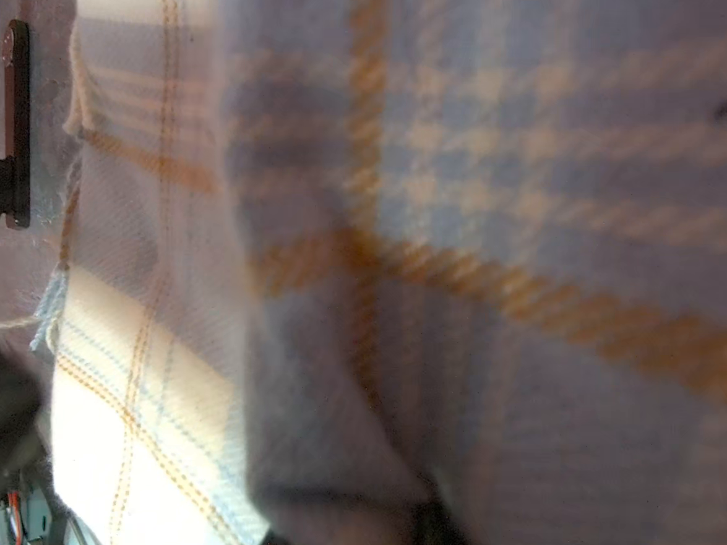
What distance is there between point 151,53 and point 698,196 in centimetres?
14.6

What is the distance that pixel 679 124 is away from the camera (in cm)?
5.7

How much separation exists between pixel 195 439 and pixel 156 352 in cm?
3.3

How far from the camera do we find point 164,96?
13.1 cm

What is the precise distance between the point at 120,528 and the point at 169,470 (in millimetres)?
49

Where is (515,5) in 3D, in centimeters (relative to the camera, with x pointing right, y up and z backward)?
(2.2, 3.6, -6.3)

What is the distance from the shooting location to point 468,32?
0.066m

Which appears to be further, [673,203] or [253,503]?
[253,503]

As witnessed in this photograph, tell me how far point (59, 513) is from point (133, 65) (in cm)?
30.0

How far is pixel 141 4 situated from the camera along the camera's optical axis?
13.3cm

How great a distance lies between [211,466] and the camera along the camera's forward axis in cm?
12.7

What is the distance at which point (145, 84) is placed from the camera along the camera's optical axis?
13.6 cm

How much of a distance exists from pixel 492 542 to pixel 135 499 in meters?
0.140

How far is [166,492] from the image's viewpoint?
0.141 m

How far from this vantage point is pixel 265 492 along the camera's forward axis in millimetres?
84

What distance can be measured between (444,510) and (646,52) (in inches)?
3.09

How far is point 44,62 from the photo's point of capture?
0.314 m

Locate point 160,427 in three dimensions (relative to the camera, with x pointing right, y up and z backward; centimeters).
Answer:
(-7.1, -5.0, -14.1)

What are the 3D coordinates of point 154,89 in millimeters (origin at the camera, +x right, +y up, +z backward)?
(-66, 54, -133)
